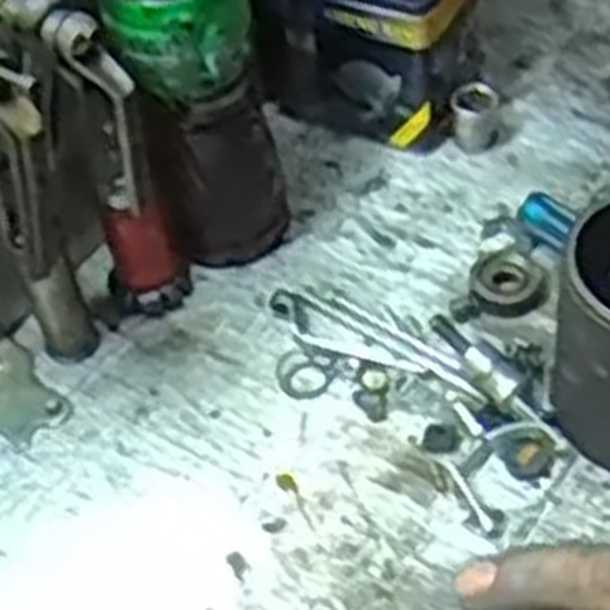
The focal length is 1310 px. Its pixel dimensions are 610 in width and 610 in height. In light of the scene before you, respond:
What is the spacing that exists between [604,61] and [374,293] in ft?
0.930

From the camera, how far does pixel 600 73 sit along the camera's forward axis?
95.7cm

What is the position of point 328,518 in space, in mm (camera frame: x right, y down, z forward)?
(13, 118, 722)

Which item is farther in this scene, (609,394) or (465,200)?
(465,200)

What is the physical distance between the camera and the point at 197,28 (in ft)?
2.355

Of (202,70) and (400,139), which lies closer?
(202,70)

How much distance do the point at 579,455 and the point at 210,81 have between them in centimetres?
29.5

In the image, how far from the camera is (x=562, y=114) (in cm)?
92.8

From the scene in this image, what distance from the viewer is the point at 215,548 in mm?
717

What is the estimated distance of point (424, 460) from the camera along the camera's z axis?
73.9 cm

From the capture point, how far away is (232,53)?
74.0cm

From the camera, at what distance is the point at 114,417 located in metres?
0.781

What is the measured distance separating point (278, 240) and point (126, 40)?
18.8 centimetres

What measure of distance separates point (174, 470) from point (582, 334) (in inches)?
9.68

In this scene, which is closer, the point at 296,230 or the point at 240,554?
the point at 240,554

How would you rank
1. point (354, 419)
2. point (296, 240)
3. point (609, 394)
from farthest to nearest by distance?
1. point (296, 240)
2. point (354, 419)
3. point (609, 394)

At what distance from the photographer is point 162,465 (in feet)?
2.483

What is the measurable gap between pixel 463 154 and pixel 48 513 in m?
0.371

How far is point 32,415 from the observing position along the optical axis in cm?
78.6

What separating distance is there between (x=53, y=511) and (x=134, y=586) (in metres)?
0.070

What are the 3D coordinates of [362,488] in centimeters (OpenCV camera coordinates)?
(3.2, 10.3, 73.3)

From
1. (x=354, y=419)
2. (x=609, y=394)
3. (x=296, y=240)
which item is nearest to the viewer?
(x=609, y=394)

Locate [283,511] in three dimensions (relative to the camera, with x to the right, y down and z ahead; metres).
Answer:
(-0.012, 0.115, 0.729)
